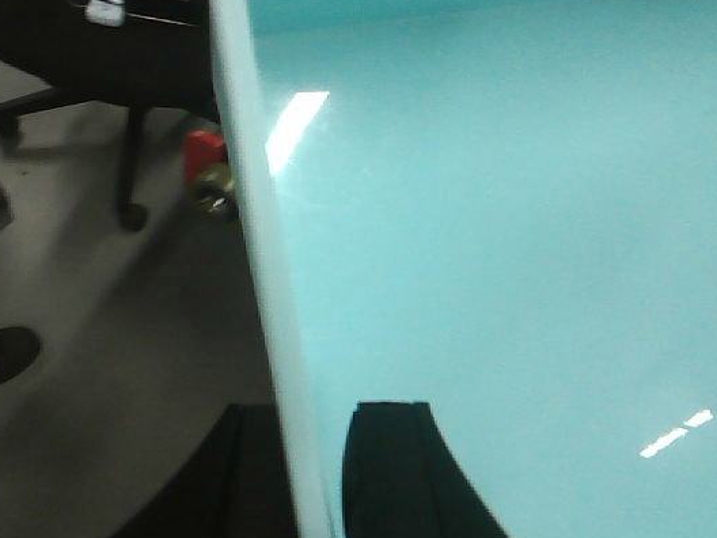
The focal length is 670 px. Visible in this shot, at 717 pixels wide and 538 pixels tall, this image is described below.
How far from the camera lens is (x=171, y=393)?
1.276m

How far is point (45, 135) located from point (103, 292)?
0.448 m

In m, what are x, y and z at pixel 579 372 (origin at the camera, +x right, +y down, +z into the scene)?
(0.067, 0.032, 0.211)

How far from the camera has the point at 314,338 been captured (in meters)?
0.210

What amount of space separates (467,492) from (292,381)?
0.094 ft

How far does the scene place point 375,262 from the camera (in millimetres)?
212

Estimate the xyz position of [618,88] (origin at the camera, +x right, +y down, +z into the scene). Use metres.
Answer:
(0.084, -0.059, 0.224)

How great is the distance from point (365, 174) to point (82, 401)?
115.7 cm

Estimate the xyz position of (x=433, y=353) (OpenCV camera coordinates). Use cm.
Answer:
(2.3, 2.6, 20.8)

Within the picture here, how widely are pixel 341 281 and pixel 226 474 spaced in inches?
4.95

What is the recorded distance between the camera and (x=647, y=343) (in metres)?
0.215

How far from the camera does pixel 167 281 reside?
54.89 inches

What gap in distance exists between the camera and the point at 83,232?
1418mm

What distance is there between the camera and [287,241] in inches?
8.38

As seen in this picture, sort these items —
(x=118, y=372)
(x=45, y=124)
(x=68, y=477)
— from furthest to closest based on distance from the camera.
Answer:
1. (x=45, y=124)
2. (x=118, y=372)
3. (x=68, y=477)

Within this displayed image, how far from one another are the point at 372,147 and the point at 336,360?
0.224ft

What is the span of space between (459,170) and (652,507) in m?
0.117

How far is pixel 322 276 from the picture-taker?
212 millimetres

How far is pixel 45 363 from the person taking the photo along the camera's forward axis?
4.080 ft

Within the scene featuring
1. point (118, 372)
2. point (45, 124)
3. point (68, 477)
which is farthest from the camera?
point (45, 124)

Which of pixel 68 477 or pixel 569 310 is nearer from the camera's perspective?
pixel 569 310

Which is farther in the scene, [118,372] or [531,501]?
[118,372]
